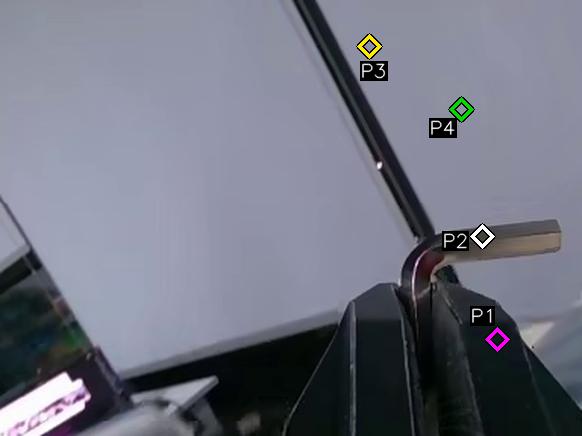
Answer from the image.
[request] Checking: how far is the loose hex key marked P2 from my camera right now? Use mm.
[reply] 99 mm
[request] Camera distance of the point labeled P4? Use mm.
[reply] 873 mm
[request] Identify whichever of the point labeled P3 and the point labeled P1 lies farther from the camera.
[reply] The point labeled P3
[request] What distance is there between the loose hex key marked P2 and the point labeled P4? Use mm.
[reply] 820 mm
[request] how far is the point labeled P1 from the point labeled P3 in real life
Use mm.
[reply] 914 mm
